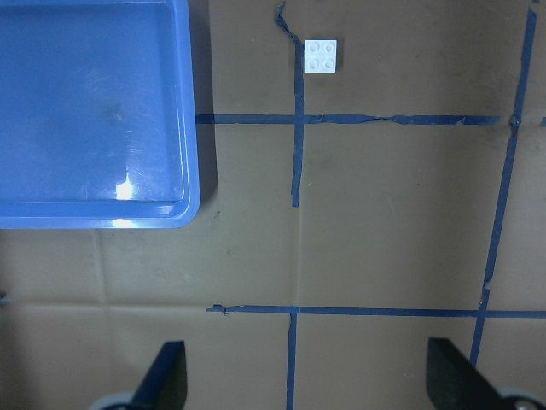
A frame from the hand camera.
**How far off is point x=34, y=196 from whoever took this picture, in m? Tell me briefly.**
Roughly 0.481 meters from the viewpoint.

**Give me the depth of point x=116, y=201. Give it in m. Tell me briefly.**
Approximately 0.478 meters.

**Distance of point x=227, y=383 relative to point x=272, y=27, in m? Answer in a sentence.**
I get 0.456 meters.

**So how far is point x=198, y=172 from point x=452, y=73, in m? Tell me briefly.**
About 0.294 meters.

